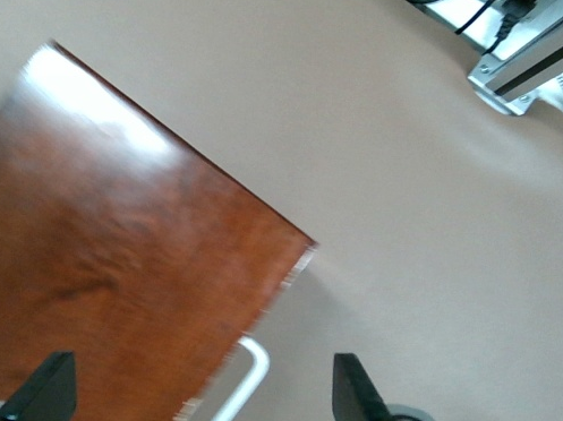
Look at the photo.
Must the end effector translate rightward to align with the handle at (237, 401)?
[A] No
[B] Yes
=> [B] Yes
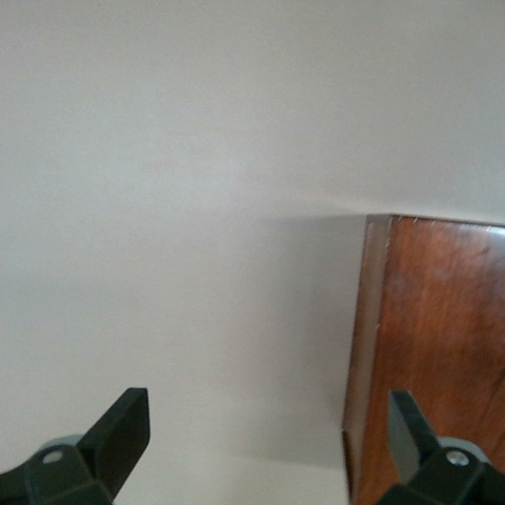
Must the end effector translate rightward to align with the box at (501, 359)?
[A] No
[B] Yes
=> [B] Yes
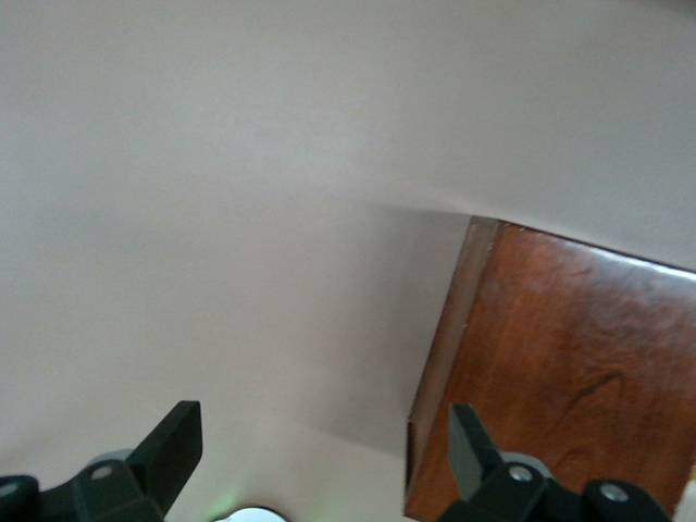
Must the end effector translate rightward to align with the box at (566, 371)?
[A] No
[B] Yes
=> [B] Yes
